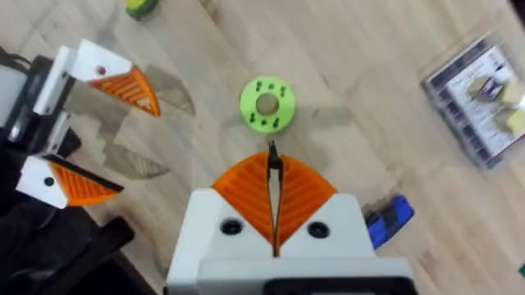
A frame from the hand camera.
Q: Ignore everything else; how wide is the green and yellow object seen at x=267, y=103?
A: 0.088 m.
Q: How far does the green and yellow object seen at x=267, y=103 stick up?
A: 0.021 m.
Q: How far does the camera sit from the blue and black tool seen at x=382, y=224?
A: 0.504 m.
